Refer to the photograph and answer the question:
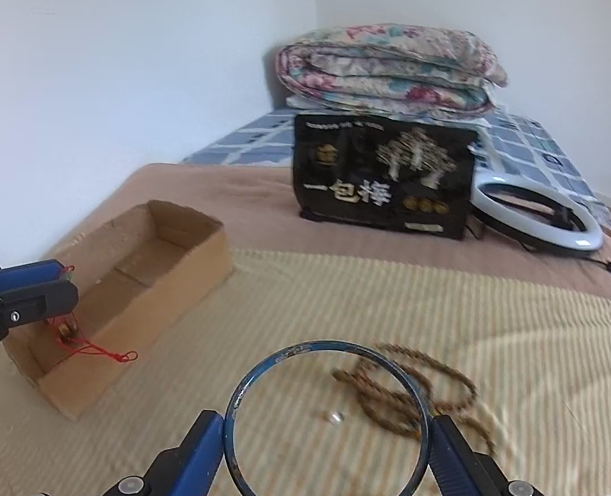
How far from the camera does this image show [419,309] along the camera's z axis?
1.087ft

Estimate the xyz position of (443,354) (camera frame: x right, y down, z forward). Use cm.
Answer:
(12.1, 9.0, 28.2)

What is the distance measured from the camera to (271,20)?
1085 millimetres

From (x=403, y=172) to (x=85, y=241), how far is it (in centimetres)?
40.8

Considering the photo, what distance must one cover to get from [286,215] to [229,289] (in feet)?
0.554

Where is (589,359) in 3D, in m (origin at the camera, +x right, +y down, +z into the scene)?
(0.283, 0.094, 0.255)

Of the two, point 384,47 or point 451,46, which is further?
point 384,47

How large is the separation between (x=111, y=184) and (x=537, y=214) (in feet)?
2.632

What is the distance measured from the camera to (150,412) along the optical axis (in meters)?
0.256

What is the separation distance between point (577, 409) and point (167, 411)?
35.8cm

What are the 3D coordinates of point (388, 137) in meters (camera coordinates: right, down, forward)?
(0.098, -0.140, 0.414)

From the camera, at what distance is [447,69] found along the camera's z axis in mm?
947

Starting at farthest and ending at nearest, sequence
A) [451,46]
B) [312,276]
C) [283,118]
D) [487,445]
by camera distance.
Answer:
[283,118] → [451,46] → [312,276] → [487,445]

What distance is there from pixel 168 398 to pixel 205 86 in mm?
857

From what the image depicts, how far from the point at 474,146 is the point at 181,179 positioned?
523 millimetres

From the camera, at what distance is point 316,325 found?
325 millimetres

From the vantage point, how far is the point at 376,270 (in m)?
0.385

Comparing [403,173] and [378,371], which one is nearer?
[378,371]

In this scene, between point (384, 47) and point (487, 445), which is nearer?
point (487, 445)

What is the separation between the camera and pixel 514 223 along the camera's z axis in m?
0.412

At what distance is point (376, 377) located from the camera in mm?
271

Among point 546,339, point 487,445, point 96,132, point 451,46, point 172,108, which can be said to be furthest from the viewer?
point 451,46

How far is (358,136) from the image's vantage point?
0.427 m
